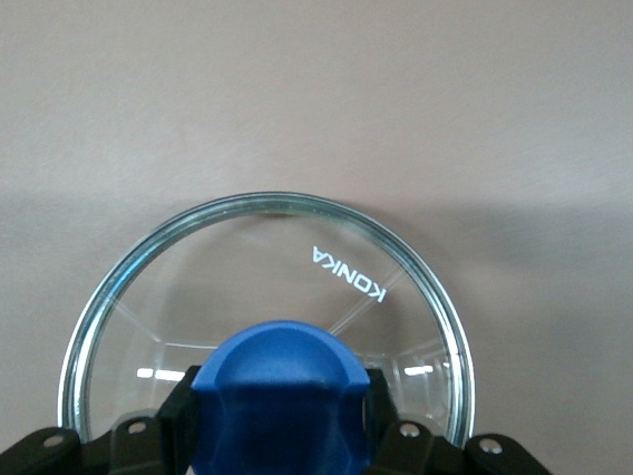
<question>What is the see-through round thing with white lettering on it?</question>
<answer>A round clear glass item, perhaps a lid or bowl</answer>
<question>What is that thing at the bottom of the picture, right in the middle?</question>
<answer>A smooth blue piece with a rounded top</answer>
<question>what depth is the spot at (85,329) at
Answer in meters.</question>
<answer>about 0.181 metres</answer>
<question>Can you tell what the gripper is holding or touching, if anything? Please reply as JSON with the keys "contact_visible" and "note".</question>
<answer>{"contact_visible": false, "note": "A clear round glass item is right by the gripper, but any point of contact is hidden from view"}</answer>
